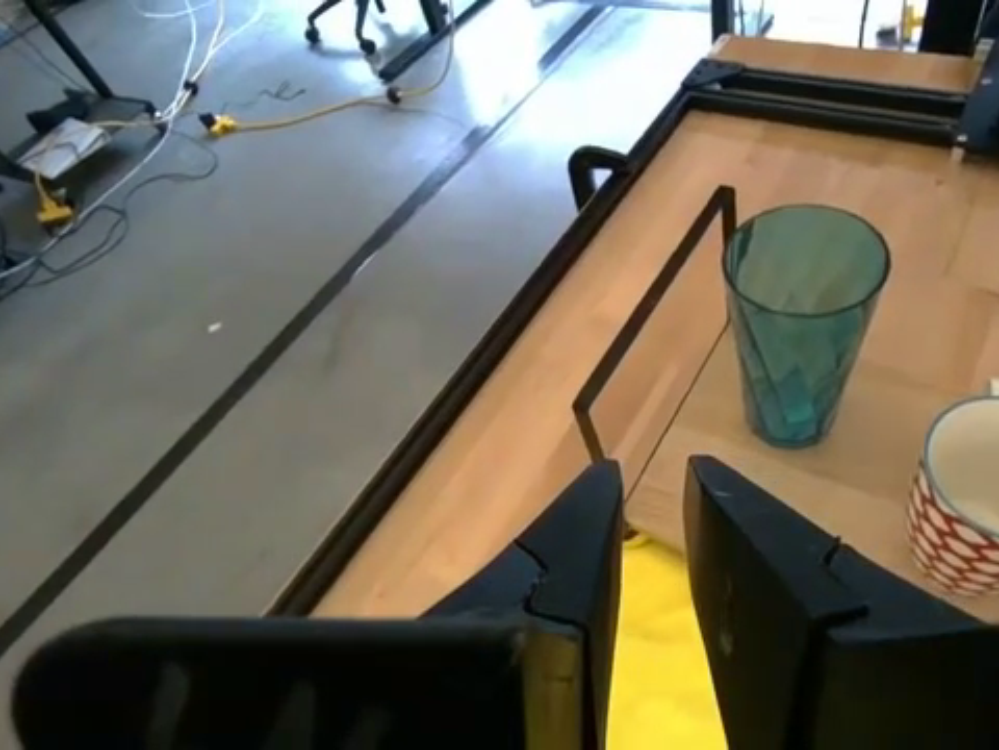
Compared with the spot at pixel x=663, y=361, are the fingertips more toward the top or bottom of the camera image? The fingertips are closer to the bottom edge than the spot at pixel x=663, y=361.
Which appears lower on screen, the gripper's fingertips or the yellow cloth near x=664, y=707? The yellow cloth near x=664, y=707 is lower in the camera image.
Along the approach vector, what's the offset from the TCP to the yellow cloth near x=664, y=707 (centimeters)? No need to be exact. I'd say 23 centimetres.
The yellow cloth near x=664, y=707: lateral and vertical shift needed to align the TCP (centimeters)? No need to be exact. About 4 centimetres right and 28 centimetres down.
